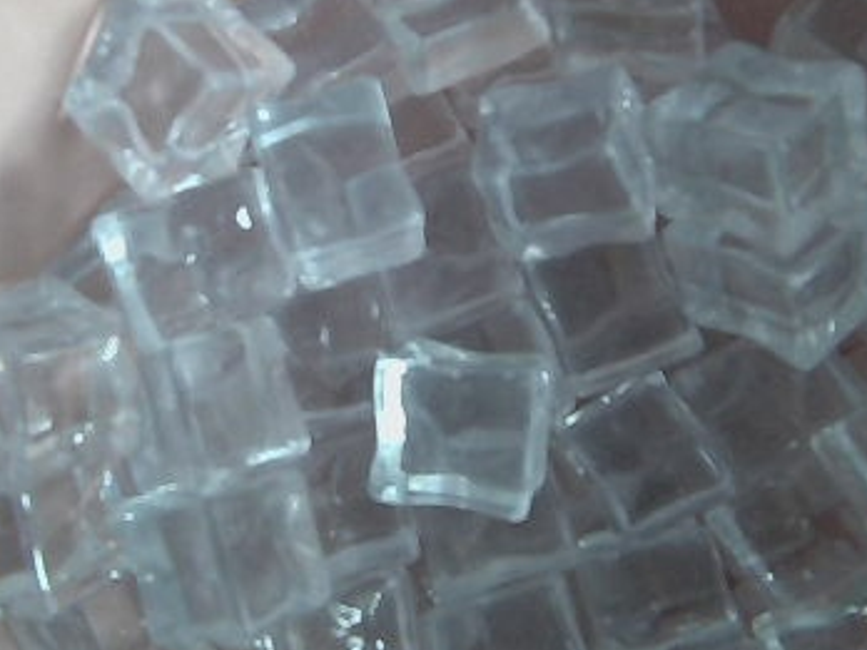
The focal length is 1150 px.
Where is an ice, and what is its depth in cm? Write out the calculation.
Position in the image: (168, 83)
Endpoints: (100, 13), (240, 152)
Span in pixels = √((240 − 100)² + (152 − 13)²) = 197 px
Real span ≈ 2.7 cm
Distance = focal length × real span / span in pixels = 1150 × 2.7 / 197 = 15.8 cm
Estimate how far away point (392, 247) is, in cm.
16.9
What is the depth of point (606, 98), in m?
0.167
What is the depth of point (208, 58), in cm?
16.2
